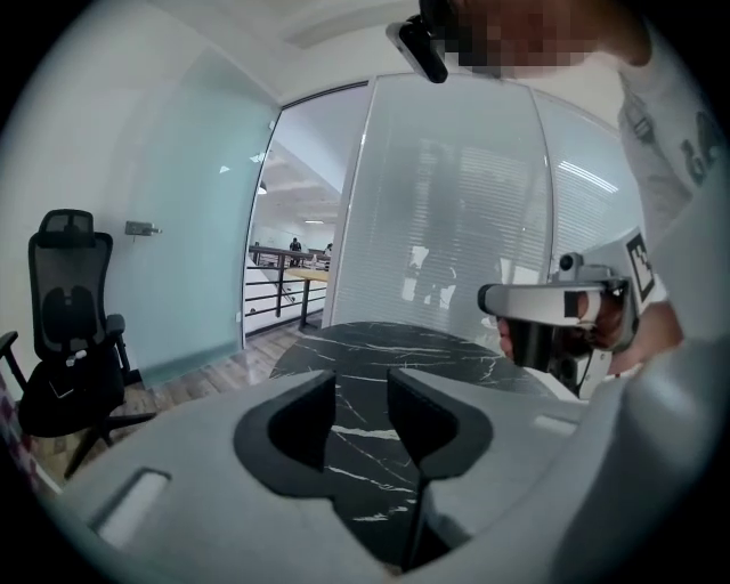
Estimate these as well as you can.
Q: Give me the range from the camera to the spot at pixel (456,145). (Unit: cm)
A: 66.8 centimeters
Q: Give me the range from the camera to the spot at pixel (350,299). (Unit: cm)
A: 93.3 centimeters
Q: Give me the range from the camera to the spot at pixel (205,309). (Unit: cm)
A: 102.5 centimeters
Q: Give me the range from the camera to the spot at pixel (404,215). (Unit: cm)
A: 80.0 centimeters
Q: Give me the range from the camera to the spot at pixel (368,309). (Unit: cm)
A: 90.3 centimeters
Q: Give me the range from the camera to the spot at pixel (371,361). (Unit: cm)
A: 44.0 centimeters
